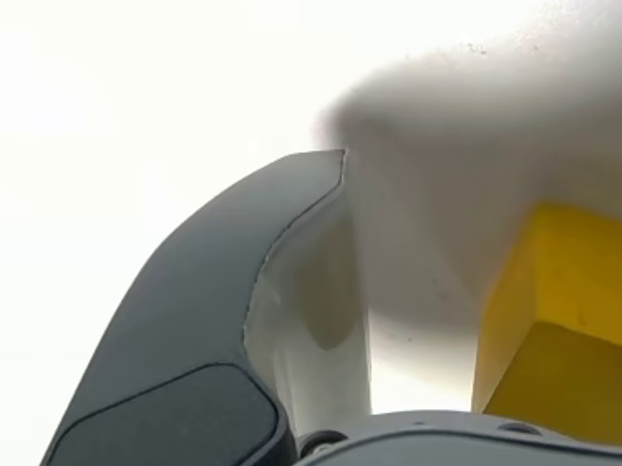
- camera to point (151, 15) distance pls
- 14.5 centimetres
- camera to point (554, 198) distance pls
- 14.3 centimetres
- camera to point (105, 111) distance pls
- 16.4 centimetres
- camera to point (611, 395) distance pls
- 12.0 centimetres
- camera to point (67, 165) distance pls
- 17.9 centimetres
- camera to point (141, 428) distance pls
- 7.1 centimetres
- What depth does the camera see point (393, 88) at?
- 13.8 centimetres
